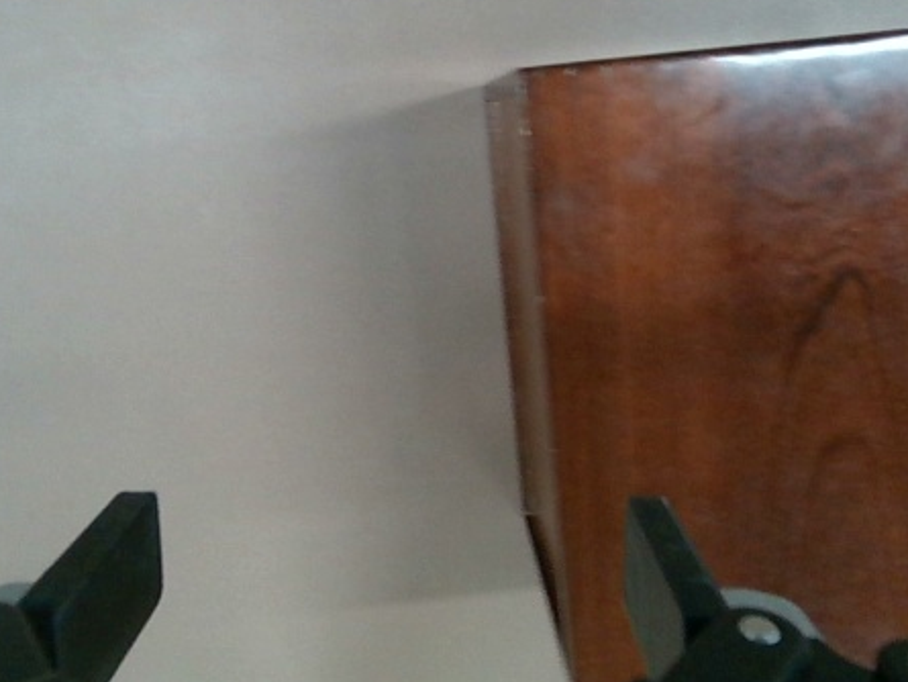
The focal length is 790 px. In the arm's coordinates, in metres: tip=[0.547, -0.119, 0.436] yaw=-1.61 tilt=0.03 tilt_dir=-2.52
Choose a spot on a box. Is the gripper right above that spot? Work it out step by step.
Box: at (780, 331)
Where the gripper would land: (416, 254)
Gap right in the picture ≈ 0.187 m
Gap up in the picture ≈ -0.015 m
Picture right, in the arm's axes = (cos(yaw), sin(yaw)) = (cos(-1.61), sin(-1.61)) = (-0.039, -0.999)
Picture up, in the arm's axes = (-sin(yaw), cos(yaw)) = (0.999, -0.039)
Move = gap right * picture right + gap up * picture up = 0.187 * (-0.039, -0.999) + (-0.015) * (0.999, -0.039) = (-0.022, -0.186) m
Target = tip + move = (0.547, -0.119) + (-0.022, -0.186) = (0.525, -0.305) m
Distance to move = sqrt((-0.022)^2 + (-0.186)^2) = 0.187 m
Lined up (within 0.02 m)? 0.187 >= 0.02, so no
